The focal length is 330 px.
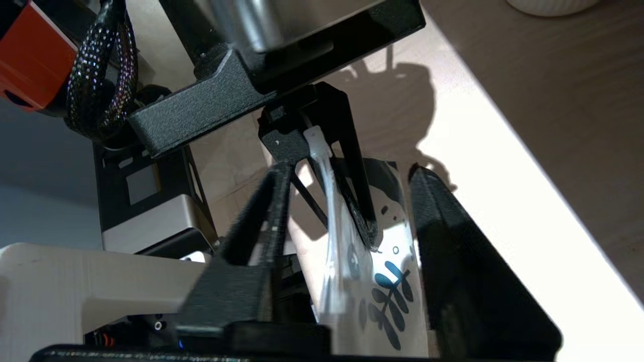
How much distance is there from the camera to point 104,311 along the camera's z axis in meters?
0.252

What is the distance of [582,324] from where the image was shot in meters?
0.205

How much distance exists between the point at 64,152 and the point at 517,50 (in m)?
1.100

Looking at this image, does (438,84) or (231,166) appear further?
(231,166)

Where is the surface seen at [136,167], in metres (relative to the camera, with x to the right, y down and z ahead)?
(-0.291, -0.023, 0.509)

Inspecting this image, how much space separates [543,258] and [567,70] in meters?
0.153

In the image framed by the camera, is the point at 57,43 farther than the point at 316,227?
Yes

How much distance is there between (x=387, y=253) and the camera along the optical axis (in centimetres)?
17.5

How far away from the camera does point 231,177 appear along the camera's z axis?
1337 millimetres

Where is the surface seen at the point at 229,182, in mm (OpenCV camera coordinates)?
(-381, 2, 1329)

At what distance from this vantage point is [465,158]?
262 mm

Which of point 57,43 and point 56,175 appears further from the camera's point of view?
point 56,175

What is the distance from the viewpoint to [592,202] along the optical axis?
0.224 m

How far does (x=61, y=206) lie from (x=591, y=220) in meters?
1.132

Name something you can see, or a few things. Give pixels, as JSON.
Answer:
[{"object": "bag", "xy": [329, 201]}]

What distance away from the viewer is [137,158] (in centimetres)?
51.6

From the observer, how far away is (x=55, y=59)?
37.8 cm

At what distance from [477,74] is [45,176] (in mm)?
1059
